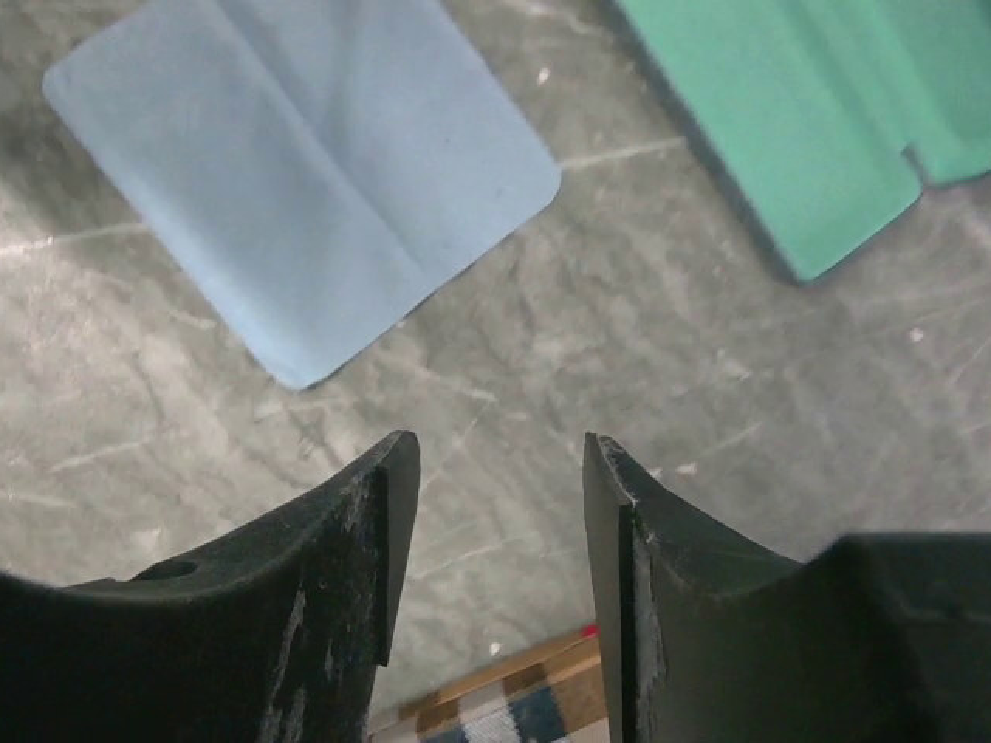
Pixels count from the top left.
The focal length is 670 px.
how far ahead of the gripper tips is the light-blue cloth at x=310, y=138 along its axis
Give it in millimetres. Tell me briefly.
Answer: 138 mm in the pointing direction.
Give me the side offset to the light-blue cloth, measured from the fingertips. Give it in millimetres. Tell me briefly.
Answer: 73 mm left or so.
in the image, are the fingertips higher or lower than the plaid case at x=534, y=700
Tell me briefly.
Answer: In the image, the fingertips appear higher than the plaid case at x=534, y=700.
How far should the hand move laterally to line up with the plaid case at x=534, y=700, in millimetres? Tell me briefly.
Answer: I'd say 9 mm right.
